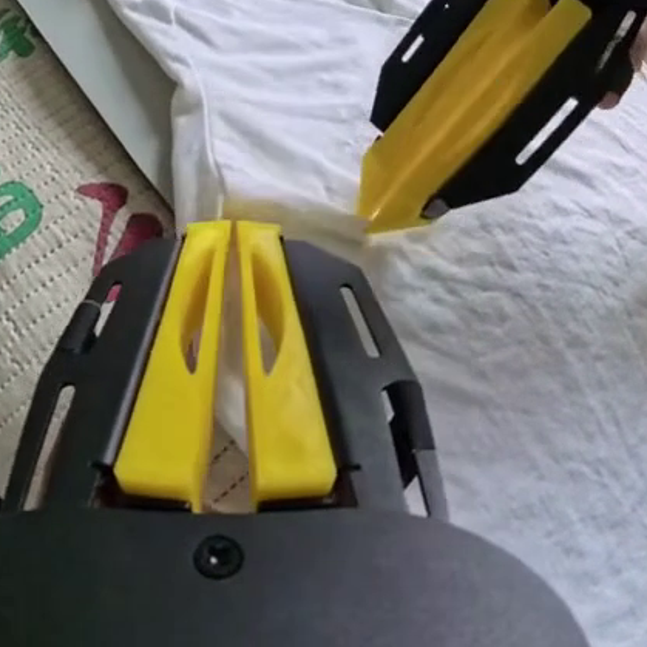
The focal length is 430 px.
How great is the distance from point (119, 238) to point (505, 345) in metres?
0.28

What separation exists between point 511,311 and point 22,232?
36.5 centimetres

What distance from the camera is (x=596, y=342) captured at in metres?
0.31

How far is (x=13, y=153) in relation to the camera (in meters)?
0.28

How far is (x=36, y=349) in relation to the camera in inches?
9.63

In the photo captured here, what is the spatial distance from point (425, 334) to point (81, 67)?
0.37 m

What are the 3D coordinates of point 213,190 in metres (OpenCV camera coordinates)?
(-0.074, -0.090, 0.281)

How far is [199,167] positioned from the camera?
0.29m

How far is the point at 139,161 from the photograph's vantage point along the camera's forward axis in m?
0.28

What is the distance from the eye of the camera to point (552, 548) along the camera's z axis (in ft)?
0.85

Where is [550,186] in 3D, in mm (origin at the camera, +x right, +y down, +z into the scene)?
(210, -111, 358)

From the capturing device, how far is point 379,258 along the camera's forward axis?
29.7 centimetres

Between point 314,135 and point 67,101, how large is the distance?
233mm

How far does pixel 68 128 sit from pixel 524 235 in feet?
1.30

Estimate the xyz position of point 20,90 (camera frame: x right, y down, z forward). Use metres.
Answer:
(-0.293, -0.219, 0.309)

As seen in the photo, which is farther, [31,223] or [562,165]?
[562,165]

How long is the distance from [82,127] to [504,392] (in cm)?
38.9

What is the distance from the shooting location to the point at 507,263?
32.0 centimetres

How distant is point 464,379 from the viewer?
285mm
